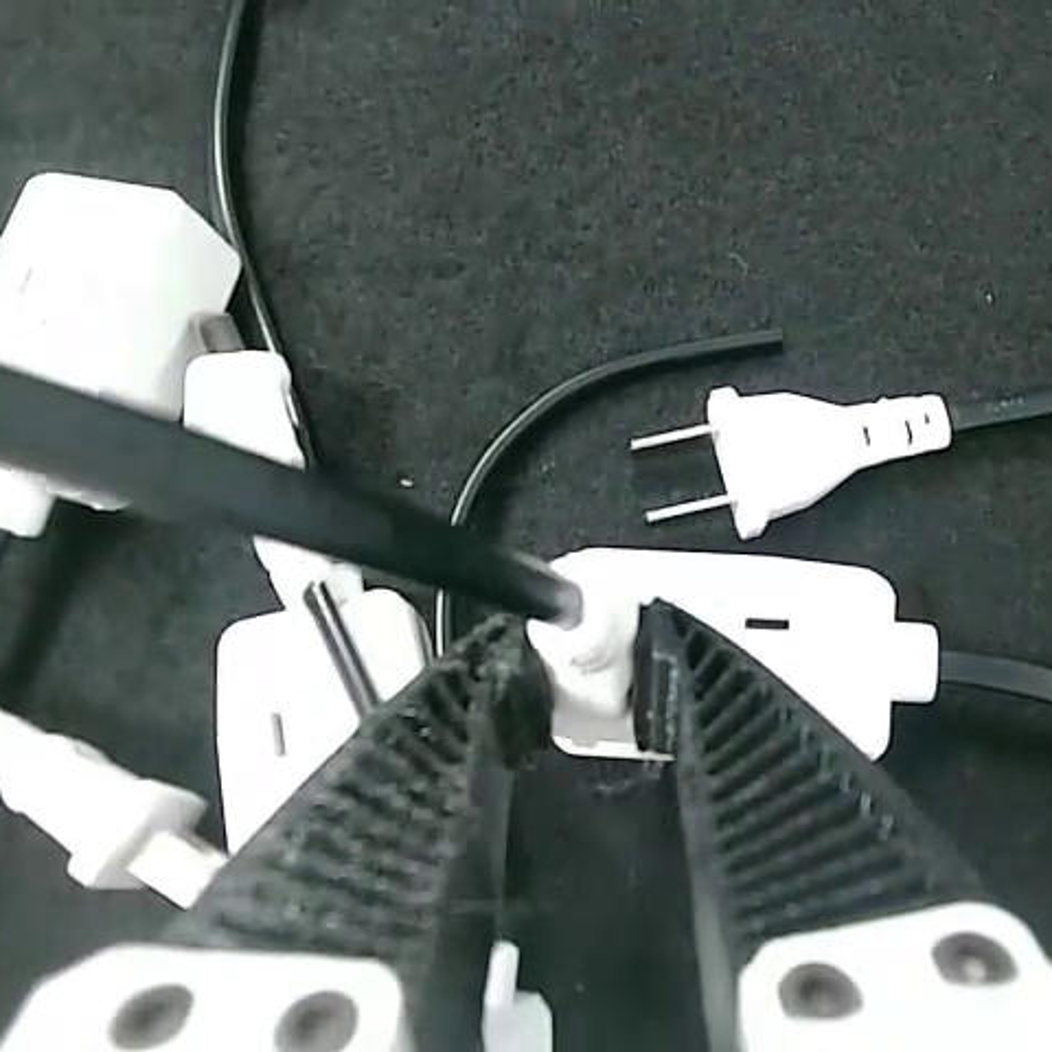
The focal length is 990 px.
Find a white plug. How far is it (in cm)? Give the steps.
Pixel: (787, 448)
Edges: (788, 513), (792, 394)
Apparent size = sqrt((792 - 788)**2 + (513 - 394)**2) = 119 px
Actual size ~ 1.9 cm
Depth = focal length * actual size / apparent size = 990 * 1.9 / 119 = 15.8 cm
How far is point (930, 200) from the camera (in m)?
0.180
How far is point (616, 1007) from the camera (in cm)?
14.8
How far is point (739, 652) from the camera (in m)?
0.117
